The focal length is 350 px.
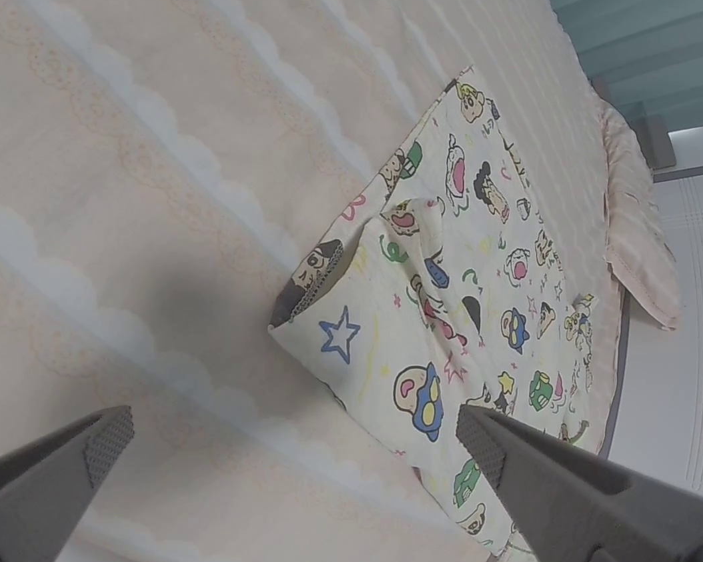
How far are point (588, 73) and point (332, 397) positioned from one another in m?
1.76

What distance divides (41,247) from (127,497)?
107 mm

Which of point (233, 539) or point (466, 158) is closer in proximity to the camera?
point (233, 539)

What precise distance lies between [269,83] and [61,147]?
10.8cm

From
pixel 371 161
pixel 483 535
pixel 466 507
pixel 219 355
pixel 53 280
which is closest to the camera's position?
pixel 53 280

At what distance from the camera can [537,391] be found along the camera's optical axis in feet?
1.30

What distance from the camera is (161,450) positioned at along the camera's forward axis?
0.12 meters

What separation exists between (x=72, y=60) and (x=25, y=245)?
0.08 metres

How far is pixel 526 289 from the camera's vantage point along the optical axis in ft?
1.21

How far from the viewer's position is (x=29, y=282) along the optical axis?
9.0cm

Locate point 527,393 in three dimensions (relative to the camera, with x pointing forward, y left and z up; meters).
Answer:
(0.375, -0.201, -0.129)

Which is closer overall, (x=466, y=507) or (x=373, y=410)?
(x=373, y=410)

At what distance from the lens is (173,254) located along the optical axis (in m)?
0.13

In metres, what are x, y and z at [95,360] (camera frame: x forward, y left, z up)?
(0.106, 0.094, -0.032)

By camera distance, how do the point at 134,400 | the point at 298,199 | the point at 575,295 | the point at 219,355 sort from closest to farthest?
the point at 134,400
the point at 219,355
the point at 298,199
the point at 575,295

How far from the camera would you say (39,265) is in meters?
0.09

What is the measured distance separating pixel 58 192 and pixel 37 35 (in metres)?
0.07

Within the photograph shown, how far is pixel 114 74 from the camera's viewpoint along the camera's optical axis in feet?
0.35

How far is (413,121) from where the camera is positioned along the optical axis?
241mm

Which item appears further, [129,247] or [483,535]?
[483,535]

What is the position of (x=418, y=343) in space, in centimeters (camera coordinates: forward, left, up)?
(20.6, -4.0, -3.7)

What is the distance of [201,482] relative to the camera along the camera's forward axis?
13.5 centimetres

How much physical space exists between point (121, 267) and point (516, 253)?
0.36 metres
